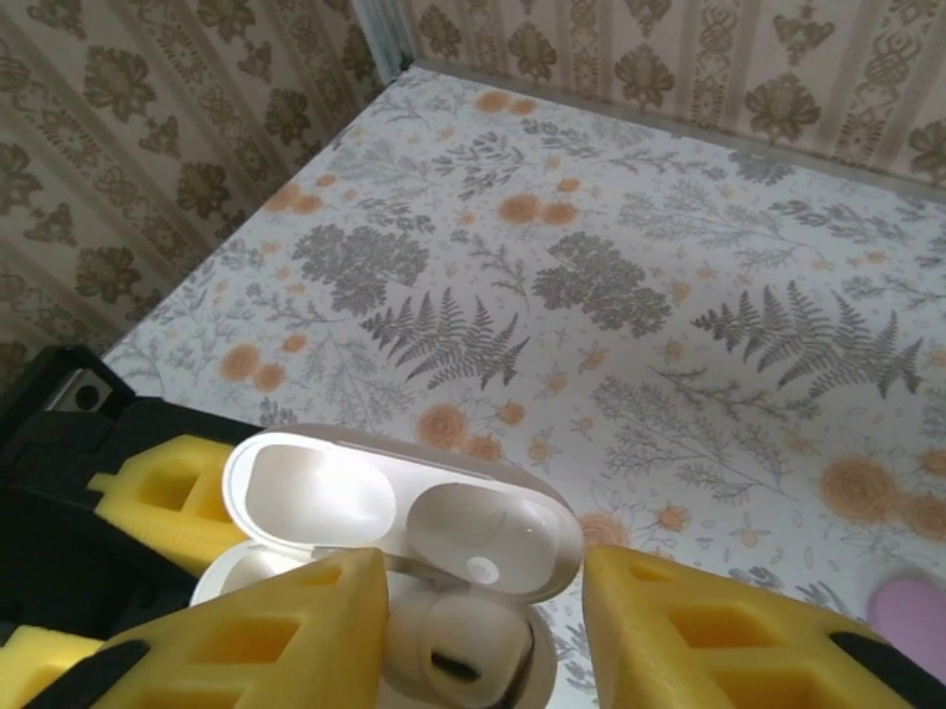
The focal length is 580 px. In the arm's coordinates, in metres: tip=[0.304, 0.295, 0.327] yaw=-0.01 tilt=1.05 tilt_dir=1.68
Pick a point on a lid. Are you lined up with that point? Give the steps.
Lid: at (306, 488)
Going straight down, the gripper lands at: (484, 573)
Error right in the image ≈ -0.028 m
Error up in the image ≈ 0.013 m
Image right, in the arm's axes = (cos(yaw), sin(yaw)) = (cos(-0.01), sin(-0.01)) = (1.000, -0.010)
Image up, in the arm's axes = (-sin(yaw), cos(yaw)) = (0.010, 1.000)
Move = error right × image right + error up × image up = -0.028 × (1.000, -0.010) + 0.013 × (0.010, 1.000) = (-0.028, 0.013) m
Goal = tip + move = (0.304, 0.295) + (-0.028, 0.013) = (0.276, 0.308) m
Distance to move = √((-0.028)² + 0.013²) = 0.031 m
Lined up (within 0.02 m)? 0.031 ≥ 0.02, so no
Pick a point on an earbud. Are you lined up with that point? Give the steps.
Earbud: at (458, 646)
Going straight down, the gripper lands at: (484, 573)
Error right in the image ≈ -0.005 m
Error up in the image ≈ -0.010 m
Image right, in the arm's axes = (cos(yaw), sin(yaw)) = (cos(-0.01), sin(-0.01)) = (1.000, -0.010)
Image up, in the arm's axes = (-sin(yaw), cos(yaw)) = (0.010, 1.000)
Move = error right × image right + error up × image up = -0.005 × (1.000, -0.010) + (-0.010) × (0.010, 1.000) = (-0.005, -0.010) m
Goal = tip + move = (0.304, 0.295) + (-0.005, -0.010) = (0.299, 0.285) m
Distance to move = √((-0.005)² + (-0.010)²) = 0.011 m
Lined up (within 0.02 m)? 0.011 < 0.02, so yes
